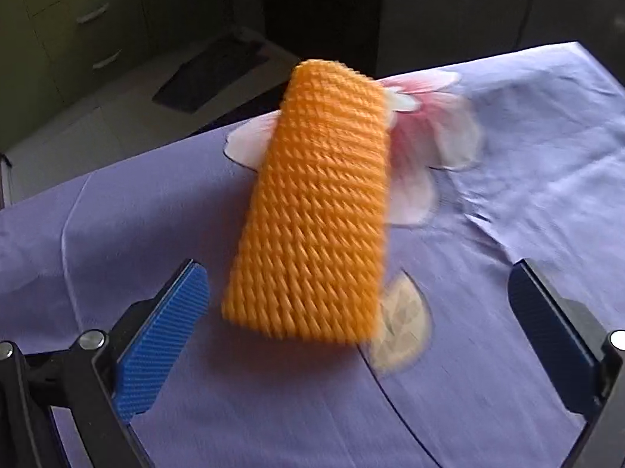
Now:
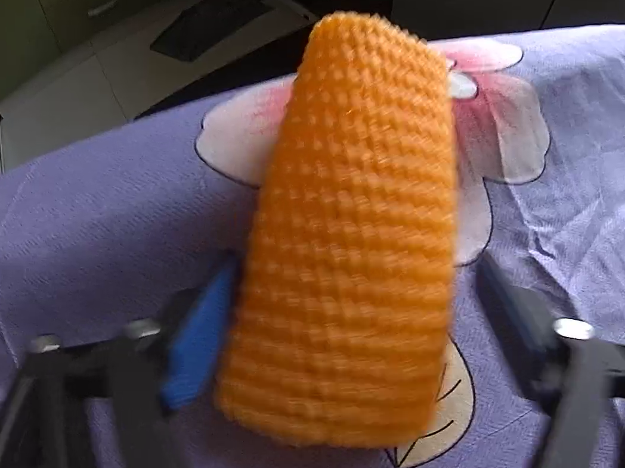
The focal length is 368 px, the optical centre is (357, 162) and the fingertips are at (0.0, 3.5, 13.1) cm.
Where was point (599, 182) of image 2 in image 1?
[530, 166]
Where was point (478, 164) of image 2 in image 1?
[423, 157]
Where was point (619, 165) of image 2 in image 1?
[549, 153]
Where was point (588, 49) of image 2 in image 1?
[520, 66]
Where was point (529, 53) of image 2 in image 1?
[465, 75]
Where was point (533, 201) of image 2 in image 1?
[469, 181]
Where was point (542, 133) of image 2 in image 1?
[474, 133]
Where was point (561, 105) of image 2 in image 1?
[492, 112]
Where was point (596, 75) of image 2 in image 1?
[526, 86]
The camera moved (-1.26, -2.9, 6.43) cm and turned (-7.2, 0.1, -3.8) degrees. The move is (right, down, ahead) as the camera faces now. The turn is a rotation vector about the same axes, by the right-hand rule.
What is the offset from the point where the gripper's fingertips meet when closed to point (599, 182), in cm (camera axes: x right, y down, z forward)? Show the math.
Same point in image 1: (530, 166)
Lens distortion: too large to triangulate
Depth: about 16.6 cm
Right of the camera: about 13.0 cm
Down from the camera: about 1.1 cm
From the fingertips = (right, down, depth) - fingertips = (13.0, 1.1, 16.6) - (0.0, 3.5, 13.1) = (13.0, -2.4, 3.5) cm
Between the fingers? no
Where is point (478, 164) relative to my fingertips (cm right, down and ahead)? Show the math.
Same point in image 1: (423, 157)
Lens distortion: too large to triangulate
Depth: about 15.7 cm
Right of the camera: about 5.4 cm
Down from the camera: about 0.1 cm
From the fingertips = (right, down, depth) - fingertips = (5.4, 0.1, 15.7) - (0.0, 3.5, 13.1) = (5.4, -3.4, 2.6) cm
Between the fingers? no
